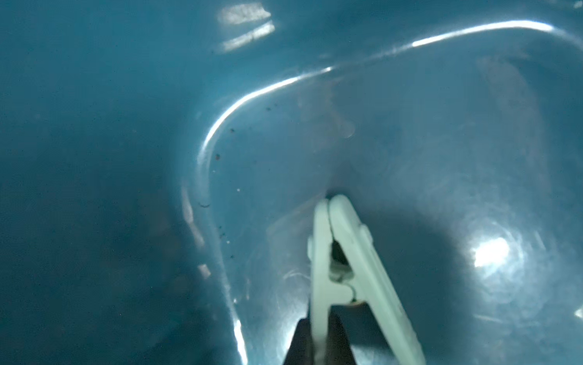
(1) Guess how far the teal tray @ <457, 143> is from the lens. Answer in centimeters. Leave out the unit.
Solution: 7.0
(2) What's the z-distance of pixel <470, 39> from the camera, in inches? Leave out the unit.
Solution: 2.6
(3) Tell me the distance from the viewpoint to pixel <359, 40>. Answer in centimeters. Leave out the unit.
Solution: 7.6
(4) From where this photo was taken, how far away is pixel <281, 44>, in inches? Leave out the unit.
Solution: 3.2
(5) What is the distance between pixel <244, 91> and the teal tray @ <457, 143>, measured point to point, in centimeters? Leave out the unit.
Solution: 6.9
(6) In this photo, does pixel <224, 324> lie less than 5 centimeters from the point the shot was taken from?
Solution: nope
